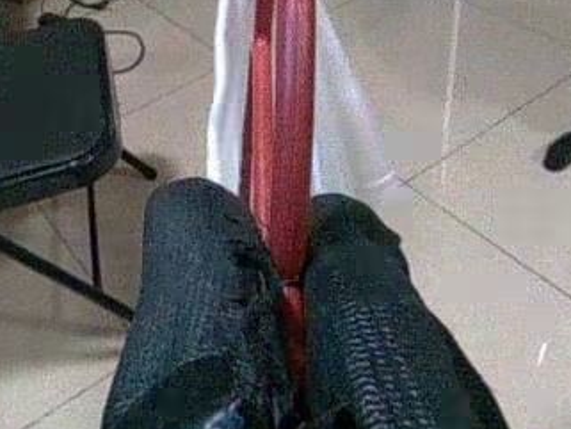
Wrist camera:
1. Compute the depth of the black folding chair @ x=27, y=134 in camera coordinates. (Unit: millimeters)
864
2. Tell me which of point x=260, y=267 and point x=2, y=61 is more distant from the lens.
point x=2, y=61
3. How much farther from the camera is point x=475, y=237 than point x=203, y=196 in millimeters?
1055
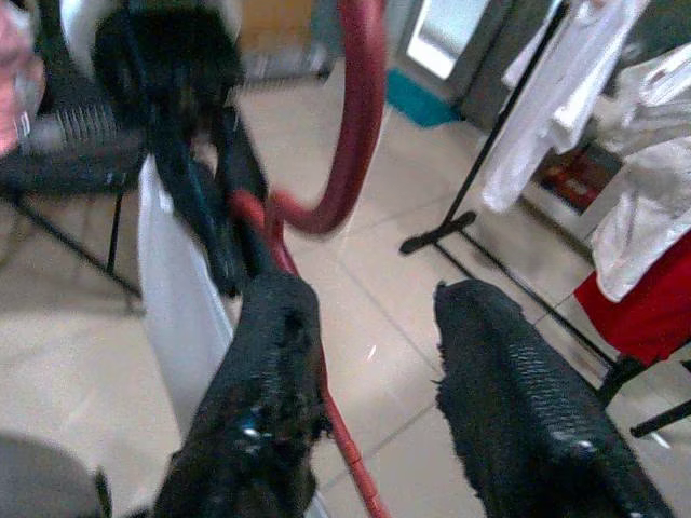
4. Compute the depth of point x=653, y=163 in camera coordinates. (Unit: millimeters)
815
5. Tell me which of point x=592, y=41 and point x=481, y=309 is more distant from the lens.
point x=592, y=41
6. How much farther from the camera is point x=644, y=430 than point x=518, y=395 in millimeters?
950
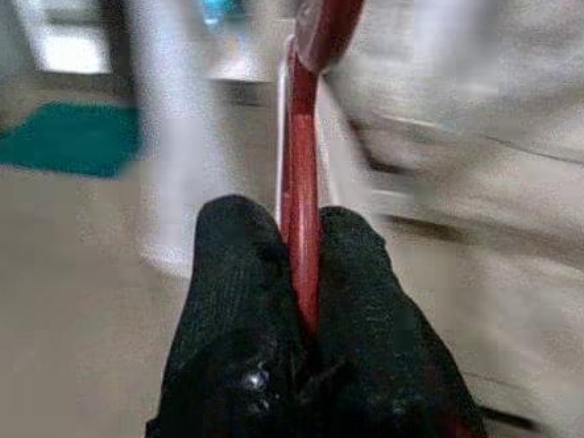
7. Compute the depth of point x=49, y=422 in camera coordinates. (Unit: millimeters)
854
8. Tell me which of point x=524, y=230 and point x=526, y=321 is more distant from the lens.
point x=526, y=321
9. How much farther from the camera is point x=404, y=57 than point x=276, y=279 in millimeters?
263
